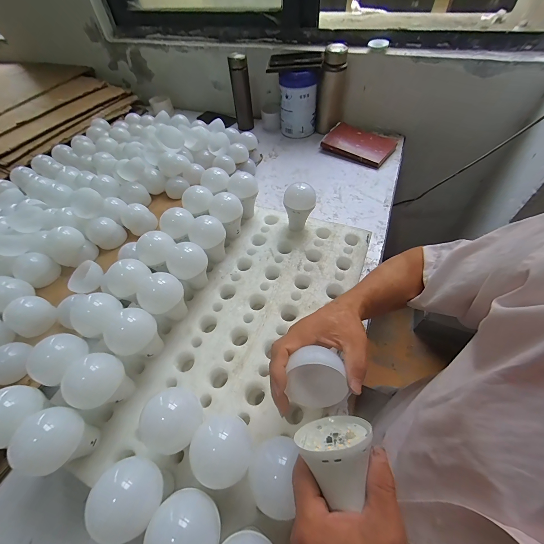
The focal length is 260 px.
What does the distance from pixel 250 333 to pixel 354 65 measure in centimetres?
86.5

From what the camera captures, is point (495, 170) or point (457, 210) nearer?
point (495, 170)

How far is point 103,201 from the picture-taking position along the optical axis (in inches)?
23.26

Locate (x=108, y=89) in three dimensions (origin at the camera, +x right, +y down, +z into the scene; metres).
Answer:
(-0.684, -0.763, 1.093)

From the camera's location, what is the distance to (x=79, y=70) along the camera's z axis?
119.0 cm

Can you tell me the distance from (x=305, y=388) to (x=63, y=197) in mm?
722

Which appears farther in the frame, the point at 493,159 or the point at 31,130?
the point at 31,130

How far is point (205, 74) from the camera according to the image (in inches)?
40.76

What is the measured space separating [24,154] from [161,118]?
1.568 ft

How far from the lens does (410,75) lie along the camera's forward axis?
2.579ft

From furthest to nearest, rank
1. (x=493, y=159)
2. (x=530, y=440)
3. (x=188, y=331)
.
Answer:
(x=493, y=159)
(x=188, y=331)
(x=530, y=440)

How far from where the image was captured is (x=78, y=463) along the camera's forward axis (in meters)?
0.332

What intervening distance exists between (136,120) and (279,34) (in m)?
0.569

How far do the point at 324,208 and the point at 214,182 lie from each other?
0.305 m

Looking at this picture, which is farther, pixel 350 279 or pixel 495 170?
pixel 495 170

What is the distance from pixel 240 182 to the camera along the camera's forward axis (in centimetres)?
54.3

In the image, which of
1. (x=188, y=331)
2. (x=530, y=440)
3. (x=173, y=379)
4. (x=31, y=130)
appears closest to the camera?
(x=530, y=440)

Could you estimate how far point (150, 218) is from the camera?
62.8 cm

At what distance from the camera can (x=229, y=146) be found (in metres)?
0.777

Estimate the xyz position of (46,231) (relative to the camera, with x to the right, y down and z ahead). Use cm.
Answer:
(-50.2, -9.1, 58.1)

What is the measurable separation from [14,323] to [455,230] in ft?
4.592

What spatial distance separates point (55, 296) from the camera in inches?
21.59

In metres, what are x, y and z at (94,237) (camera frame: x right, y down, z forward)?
(-0.399, -0.077, 0.586)
